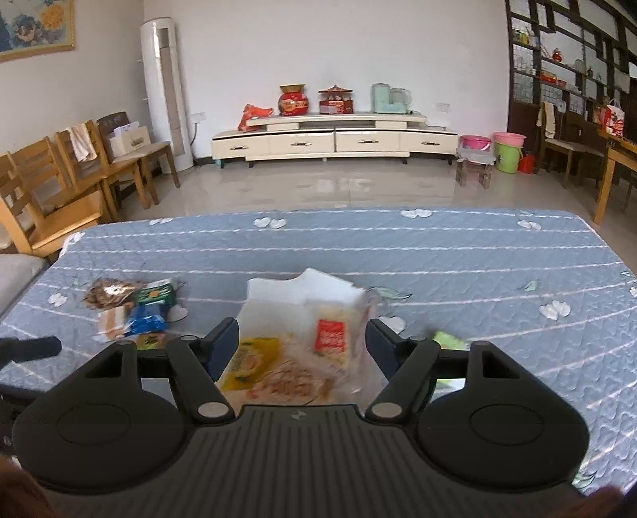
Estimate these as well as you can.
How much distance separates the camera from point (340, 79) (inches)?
92.3
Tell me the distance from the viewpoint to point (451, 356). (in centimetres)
7.9
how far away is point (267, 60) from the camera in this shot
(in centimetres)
227.7
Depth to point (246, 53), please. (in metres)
2.235
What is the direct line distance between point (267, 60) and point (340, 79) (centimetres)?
69.4
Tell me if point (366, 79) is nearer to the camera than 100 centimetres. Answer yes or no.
No
